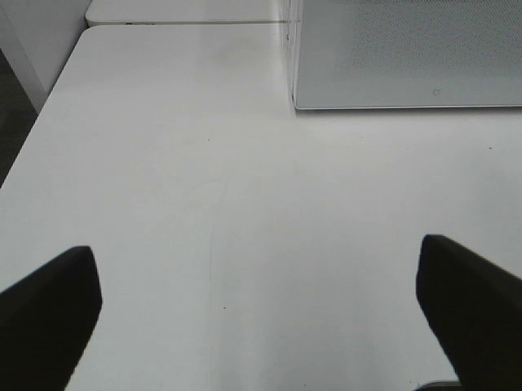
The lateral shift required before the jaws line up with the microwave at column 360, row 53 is 122mm right.
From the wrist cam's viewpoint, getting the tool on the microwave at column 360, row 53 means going up.
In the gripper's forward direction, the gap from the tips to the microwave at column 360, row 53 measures 385mm.
